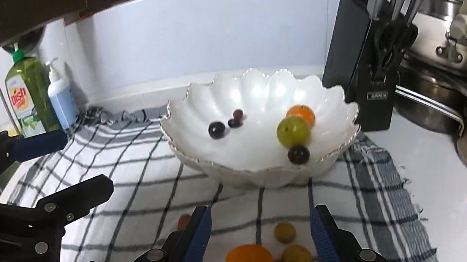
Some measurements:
From the camera, how far is the white scalloped bowl? Use centimetres.
Answer: The photo places the white scalloped bowl at a depth of 33.9 cm.
To grasp the green fruit at 294,129, what opening width is needed? Use centimetres.
Answer: From the image, the width of the green fruit at 294,129 is estimated at 4.7 cm.
